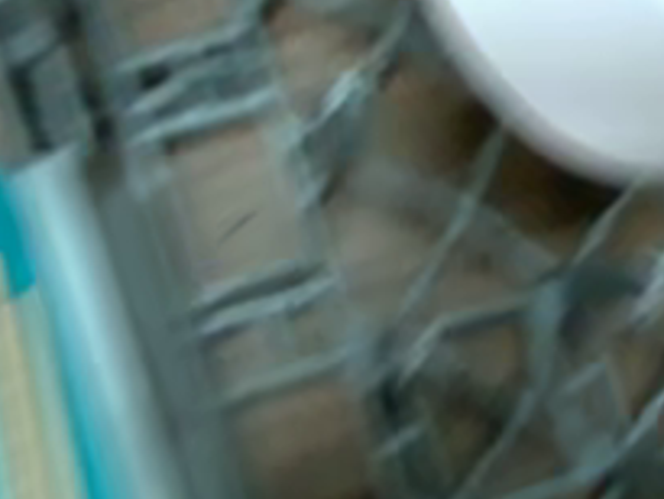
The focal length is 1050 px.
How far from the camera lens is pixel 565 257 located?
0.949ft

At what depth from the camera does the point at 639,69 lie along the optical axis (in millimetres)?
212

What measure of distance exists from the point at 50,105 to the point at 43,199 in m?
0.021

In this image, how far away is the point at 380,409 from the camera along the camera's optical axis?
0.289 metres

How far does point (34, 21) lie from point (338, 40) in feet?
0.333

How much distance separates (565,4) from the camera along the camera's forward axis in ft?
0.693

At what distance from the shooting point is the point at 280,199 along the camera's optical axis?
0.964ft

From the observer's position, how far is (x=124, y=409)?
197 mm

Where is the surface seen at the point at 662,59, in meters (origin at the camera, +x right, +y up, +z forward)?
(0.069, 0.039, 0.213)

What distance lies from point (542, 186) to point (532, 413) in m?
0.064

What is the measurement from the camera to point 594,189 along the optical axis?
290 millimetres

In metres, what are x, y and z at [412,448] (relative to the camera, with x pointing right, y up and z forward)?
(0.023, -0.055, 0.288)

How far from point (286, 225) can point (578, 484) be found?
0.109 m

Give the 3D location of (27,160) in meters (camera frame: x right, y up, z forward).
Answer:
(-0.053, 0.016, 0.201)

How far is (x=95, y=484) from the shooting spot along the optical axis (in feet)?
0.957

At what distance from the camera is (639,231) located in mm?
289
